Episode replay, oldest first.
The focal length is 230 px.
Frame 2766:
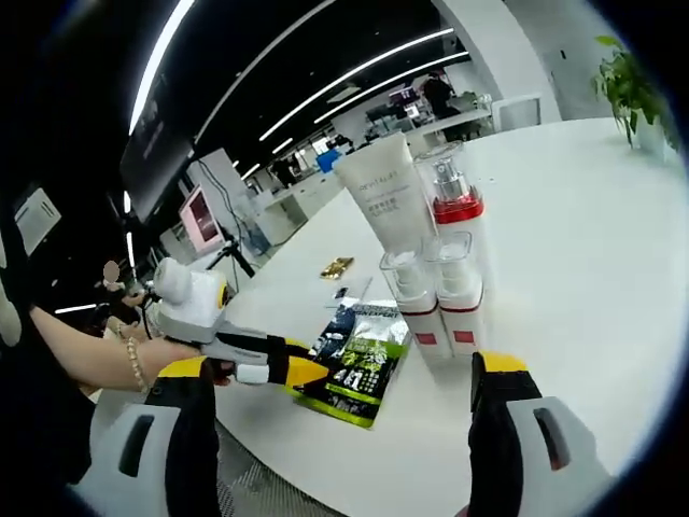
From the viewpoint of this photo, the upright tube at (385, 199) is 0.17 m away.
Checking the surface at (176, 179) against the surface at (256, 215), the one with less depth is the surface at (176, 179).
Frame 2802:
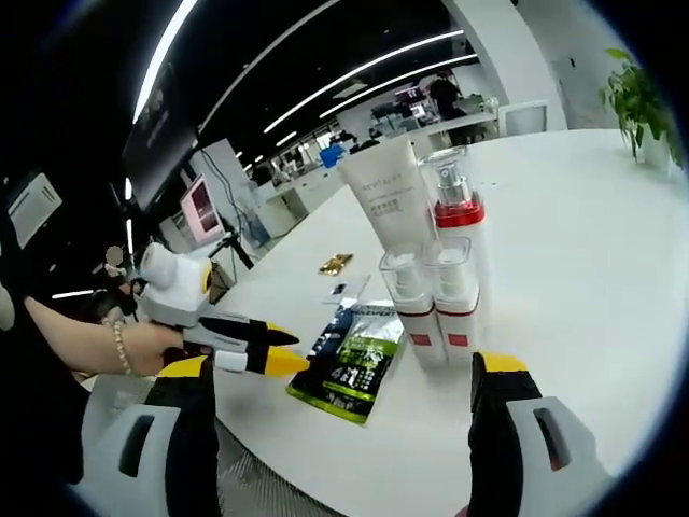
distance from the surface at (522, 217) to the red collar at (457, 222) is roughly 0.27 m
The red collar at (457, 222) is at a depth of 0.14 m.
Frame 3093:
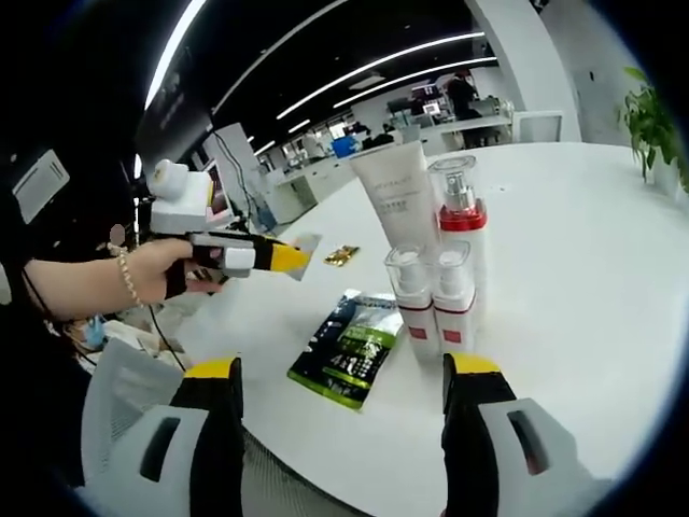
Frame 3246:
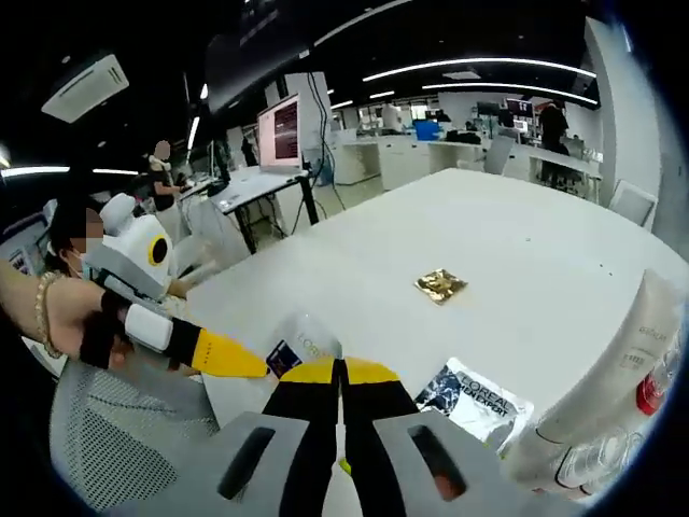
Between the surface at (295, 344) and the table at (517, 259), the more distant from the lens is the table at (517, 259).
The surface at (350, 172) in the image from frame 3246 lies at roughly 3.46 m from the camera.
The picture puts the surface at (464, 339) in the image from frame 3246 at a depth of 0.23 m.
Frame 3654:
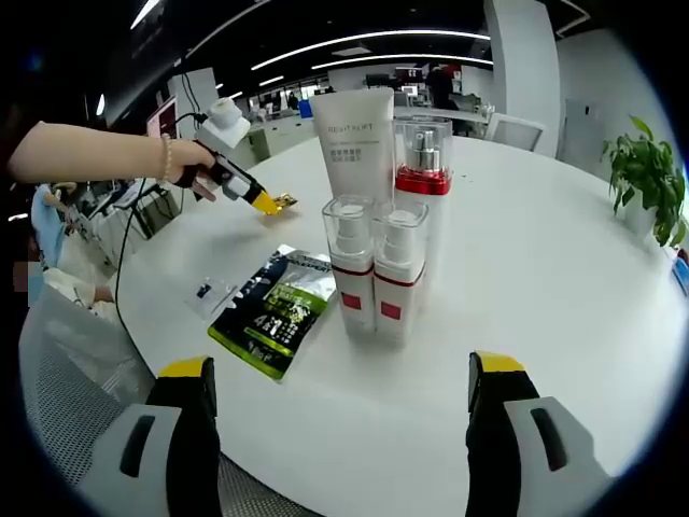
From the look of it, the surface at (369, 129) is 0.14 m from the camera.
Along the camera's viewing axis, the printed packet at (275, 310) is 0.23 m out.
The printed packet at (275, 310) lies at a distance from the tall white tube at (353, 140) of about 0.18 m.
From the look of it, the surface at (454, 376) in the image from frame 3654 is 0.15 m from the camera.
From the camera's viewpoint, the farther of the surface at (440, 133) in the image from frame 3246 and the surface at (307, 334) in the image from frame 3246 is the surface at (440, 133) in the image from frame 3246.
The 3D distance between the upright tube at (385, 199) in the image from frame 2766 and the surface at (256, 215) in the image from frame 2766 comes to 3.82 m.
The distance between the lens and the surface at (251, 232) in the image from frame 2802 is 3.80 m.
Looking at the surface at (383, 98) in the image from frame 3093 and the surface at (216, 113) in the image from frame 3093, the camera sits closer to the surface at (216, 113) in the image from frame 3093.
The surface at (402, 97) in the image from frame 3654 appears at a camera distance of 2.98 m.
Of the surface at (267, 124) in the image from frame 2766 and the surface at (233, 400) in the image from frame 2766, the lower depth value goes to the surface at (233, 400) in the image from frame 2766.
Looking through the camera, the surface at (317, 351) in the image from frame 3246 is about 0.13 m away.
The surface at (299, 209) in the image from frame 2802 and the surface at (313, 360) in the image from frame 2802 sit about 3.71 m from each other.
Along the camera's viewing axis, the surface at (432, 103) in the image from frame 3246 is 4.09 m out.
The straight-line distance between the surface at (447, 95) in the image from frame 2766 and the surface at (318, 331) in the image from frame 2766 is 4.23 m.
